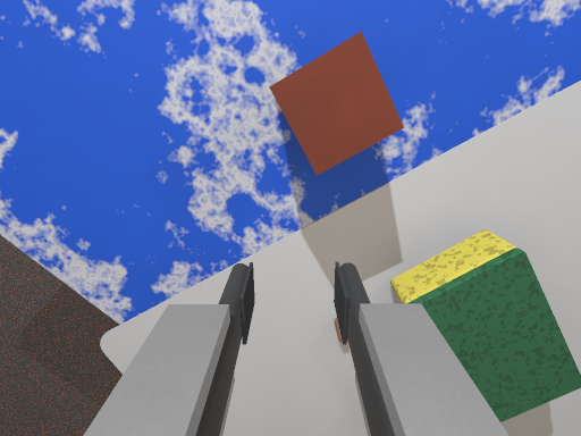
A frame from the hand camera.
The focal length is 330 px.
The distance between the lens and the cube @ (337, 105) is 15.2 centimeters.
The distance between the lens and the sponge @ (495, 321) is 19.4 centimeters.
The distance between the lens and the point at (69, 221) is 21.7 centimeters.
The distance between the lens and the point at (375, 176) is 20.8 centimeters.
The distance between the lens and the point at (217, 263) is 22.6 centimeters.
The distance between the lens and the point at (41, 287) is 103.9 centimeters.
